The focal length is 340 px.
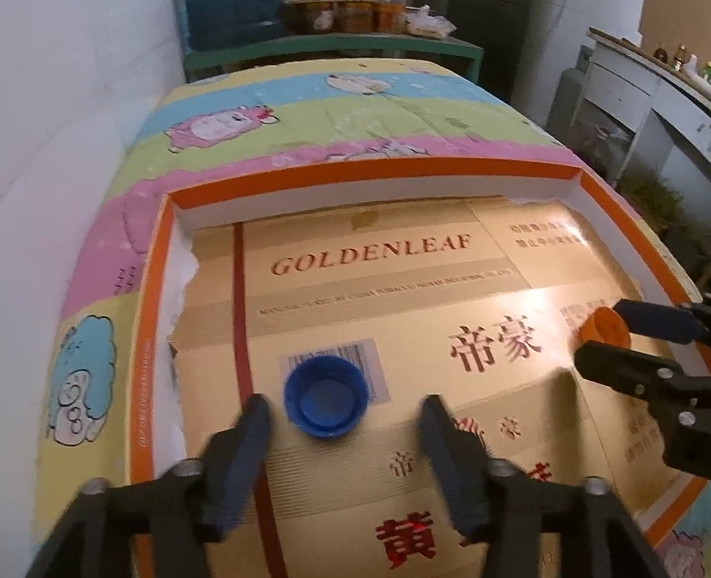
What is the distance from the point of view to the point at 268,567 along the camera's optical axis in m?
0.084

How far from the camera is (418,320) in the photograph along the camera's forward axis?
0.146 m

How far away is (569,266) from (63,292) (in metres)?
0.331

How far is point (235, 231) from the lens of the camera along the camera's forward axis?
0.612 ft

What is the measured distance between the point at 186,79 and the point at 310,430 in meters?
0.855

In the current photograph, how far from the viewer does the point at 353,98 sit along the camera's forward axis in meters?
0.351

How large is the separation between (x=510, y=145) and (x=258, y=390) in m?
0.326

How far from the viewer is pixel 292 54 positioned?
704 millimetres

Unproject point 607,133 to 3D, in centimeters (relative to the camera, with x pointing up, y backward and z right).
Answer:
(68.5, -102.5, 107.1)

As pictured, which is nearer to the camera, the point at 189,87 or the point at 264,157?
the point at 264,157

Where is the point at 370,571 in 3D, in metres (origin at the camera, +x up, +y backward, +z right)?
(-0.096, -0.086, 0.006)

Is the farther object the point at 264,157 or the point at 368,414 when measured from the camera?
the point at 264,157

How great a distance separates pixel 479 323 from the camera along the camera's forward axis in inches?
5.80

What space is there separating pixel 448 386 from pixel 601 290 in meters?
0.129

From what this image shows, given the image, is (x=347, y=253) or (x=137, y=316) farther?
(x=347, y=253)

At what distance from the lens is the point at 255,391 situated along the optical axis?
0.400 ft

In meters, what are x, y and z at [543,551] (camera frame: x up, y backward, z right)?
(-0.100, -0.086, 0.075)

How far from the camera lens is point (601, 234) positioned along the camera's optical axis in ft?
0.676

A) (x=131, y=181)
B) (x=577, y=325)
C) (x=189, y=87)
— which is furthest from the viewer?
(x=189, y=87)

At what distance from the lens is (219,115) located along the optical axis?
1.061 ft

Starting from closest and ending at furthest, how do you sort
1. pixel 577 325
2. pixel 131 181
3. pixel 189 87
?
pixel 577 325 < pixel 131 181 < pixel 189 87

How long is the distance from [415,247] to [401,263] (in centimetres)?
1.6

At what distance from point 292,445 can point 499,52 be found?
7.427 ft
